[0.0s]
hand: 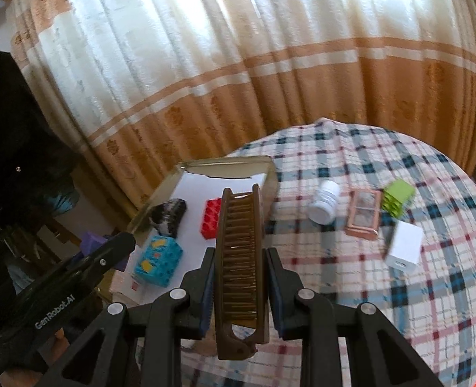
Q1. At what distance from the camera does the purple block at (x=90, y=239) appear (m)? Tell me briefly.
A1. It's 0.135 meters away.

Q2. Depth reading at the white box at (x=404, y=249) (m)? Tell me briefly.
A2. Close to 0.165 meters.

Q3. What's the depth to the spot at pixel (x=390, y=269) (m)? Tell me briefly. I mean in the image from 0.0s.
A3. About 0.178 meters from the camera.

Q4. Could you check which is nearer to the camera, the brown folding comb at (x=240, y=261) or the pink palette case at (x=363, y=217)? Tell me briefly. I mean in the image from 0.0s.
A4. It's the brown folding comb.

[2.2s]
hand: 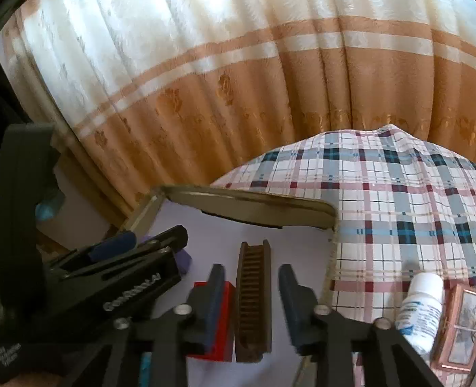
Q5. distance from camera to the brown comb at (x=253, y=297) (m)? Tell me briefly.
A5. 0.136 meters.

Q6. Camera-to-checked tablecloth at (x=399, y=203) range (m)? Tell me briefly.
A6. That's 0.166 meters.

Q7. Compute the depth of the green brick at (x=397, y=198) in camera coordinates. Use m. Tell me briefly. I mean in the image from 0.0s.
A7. 0.205 meters or so.

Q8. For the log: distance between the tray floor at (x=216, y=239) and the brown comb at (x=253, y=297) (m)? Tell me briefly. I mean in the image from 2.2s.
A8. About 0.077 meters apart.

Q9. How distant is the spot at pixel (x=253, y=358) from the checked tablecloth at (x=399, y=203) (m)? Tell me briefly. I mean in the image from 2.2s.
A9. Approximately 0.198 meters.

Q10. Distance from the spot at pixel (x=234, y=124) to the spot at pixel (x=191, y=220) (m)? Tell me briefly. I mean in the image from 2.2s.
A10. The distance is about 0.328 meters.

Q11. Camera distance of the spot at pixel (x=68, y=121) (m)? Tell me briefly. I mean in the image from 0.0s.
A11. About 0.757 meters.

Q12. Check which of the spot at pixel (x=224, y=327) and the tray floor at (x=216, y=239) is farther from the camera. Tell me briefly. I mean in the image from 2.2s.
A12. The tray floor at (x=216, y=239), it's more distant.

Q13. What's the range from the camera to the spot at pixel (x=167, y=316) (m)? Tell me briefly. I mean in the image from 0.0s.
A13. The depth is 0.062 meters.

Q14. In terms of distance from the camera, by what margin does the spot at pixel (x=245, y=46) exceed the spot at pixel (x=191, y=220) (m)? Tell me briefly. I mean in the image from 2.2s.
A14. The gap is 0.152 meters.

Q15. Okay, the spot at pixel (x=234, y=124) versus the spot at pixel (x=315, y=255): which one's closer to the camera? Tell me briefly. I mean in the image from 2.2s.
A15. The spot at pixel (x=315, y=255), it seems.

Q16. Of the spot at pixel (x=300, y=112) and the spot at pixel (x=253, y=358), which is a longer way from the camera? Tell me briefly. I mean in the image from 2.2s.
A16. It's the spot at pixel (x=300, y=112).

